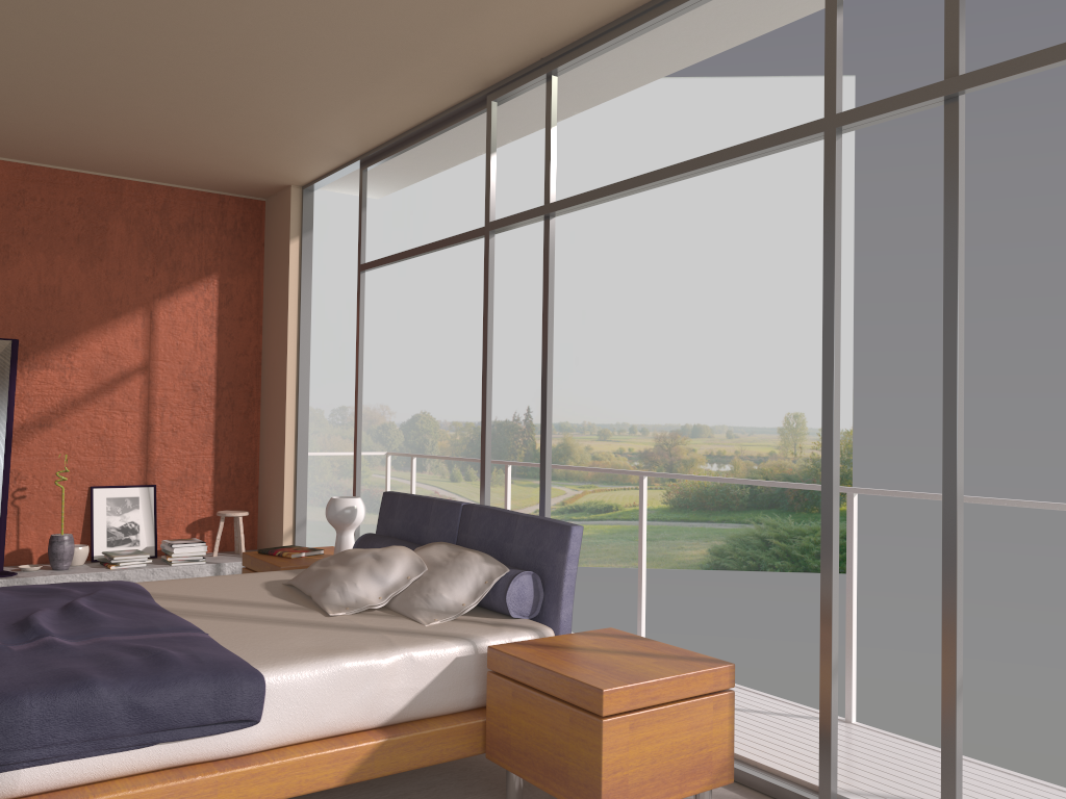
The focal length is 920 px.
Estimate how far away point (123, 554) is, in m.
6.636
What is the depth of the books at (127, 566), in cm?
663.5
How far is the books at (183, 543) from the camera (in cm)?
686.0
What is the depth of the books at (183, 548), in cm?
685.4
